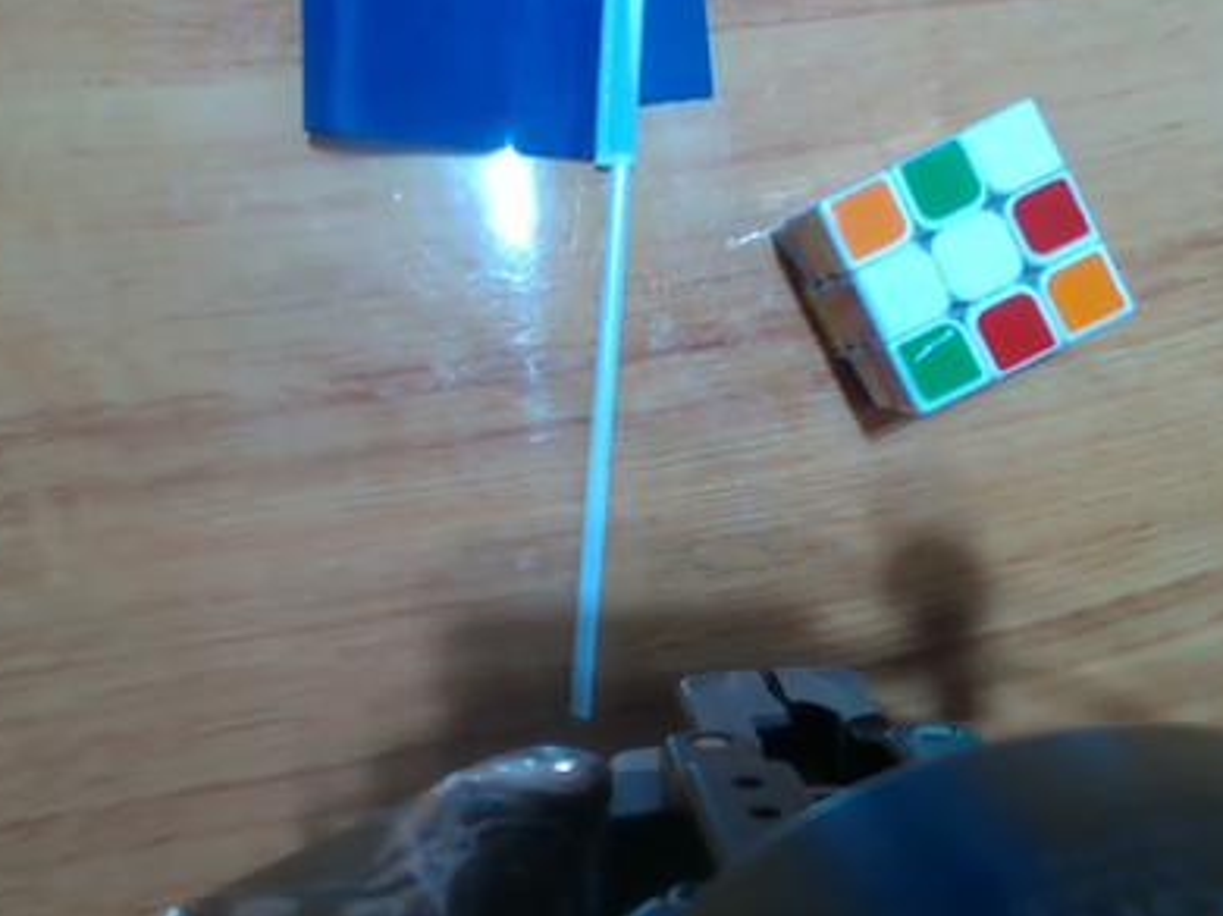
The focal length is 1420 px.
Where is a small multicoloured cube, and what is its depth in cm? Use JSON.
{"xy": [954, 268], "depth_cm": 32.6}
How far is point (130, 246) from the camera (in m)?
0.38
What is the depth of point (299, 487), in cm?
38.1
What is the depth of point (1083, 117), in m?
0.38
